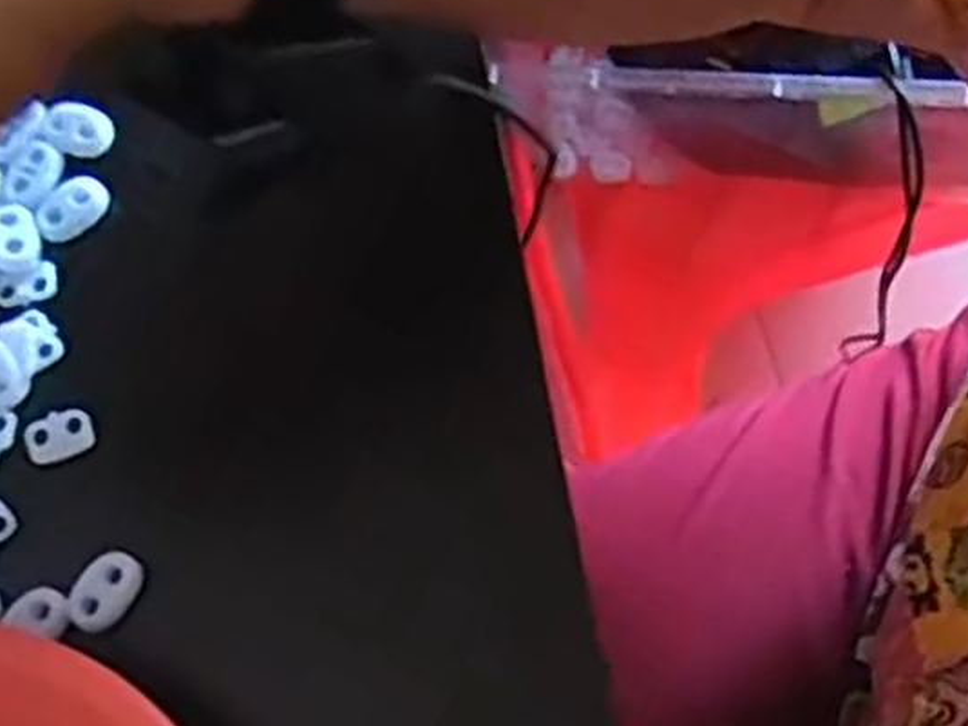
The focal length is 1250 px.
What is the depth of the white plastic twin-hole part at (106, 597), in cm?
34.1
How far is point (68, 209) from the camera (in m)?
0.38
